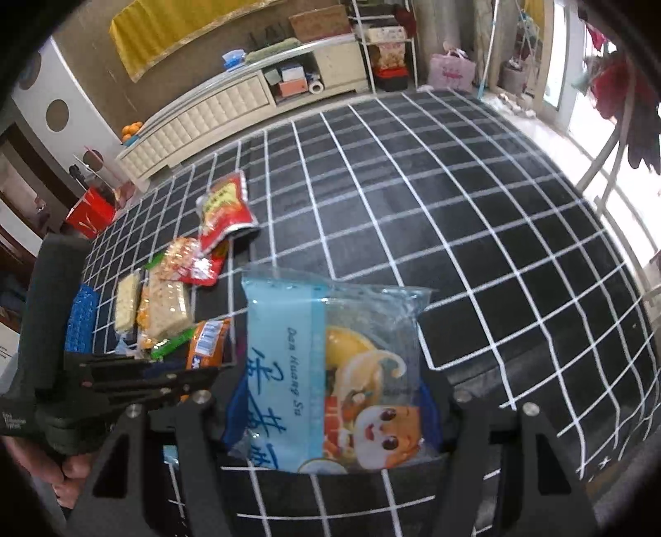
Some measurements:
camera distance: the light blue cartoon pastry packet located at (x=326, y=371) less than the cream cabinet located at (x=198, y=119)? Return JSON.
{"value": true}
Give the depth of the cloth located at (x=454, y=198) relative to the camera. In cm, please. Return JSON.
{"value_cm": 22.4}
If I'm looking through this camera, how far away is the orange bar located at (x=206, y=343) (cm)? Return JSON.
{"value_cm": 17.9}
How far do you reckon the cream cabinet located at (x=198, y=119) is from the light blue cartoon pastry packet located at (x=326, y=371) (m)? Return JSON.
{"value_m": 1.681}
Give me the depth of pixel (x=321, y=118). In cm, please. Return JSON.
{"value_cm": 35.9}
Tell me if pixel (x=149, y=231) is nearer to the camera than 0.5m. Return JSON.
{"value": true}
